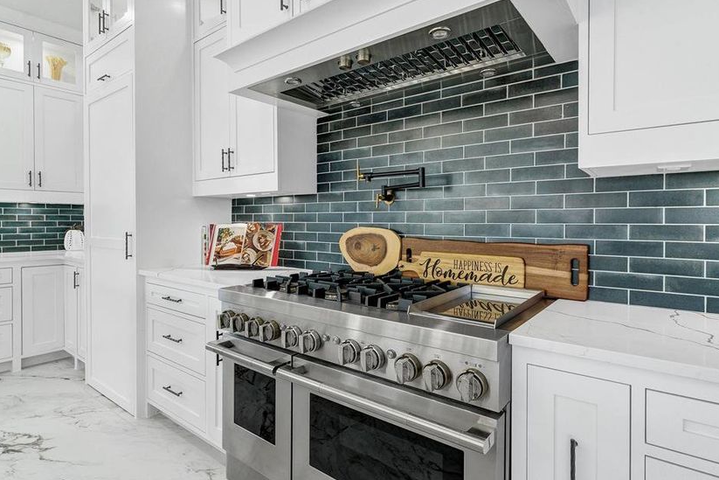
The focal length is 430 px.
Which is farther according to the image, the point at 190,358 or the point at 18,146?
the point at 18,146

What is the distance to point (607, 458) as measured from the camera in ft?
3.45

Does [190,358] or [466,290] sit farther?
[190,358]

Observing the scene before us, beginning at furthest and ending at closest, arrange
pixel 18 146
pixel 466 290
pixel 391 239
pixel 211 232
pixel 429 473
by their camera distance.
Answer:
pixel 18 146 → pixel 211 232 → pixel 391 239 → pixel 466 290 → pixel 429 473

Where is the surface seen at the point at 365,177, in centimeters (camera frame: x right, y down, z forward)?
(3, -32, 222)

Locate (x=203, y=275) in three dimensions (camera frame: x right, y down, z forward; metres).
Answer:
(-0.87, 0.20, 2.39)

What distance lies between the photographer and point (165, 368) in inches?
97.1

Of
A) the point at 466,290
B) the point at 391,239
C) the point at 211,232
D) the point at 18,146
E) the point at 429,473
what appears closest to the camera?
the point at 429,473

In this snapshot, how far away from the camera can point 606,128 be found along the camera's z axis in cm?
125

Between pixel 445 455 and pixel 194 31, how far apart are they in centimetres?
284

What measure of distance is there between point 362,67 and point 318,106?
0.57 meters

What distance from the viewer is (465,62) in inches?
67.9

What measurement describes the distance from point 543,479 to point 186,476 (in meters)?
1.72

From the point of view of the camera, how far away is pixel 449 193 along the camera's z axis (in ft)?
6.46

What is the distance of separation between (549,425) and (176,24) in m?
2.98

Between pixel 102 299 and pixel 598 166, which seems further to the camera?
pixel 102 299

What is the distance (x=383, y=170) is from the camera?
7.25ft

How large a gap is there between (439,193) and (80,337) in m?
3.20

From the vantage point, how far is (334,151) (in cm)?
243

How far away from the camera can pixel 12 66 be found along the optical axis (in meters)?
3.70

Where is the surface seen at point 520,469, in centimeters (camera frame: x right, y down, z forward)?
(44, 63, 118)

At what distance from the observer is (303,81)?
193 cm

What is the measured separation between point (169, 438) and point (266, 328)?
4.22ft
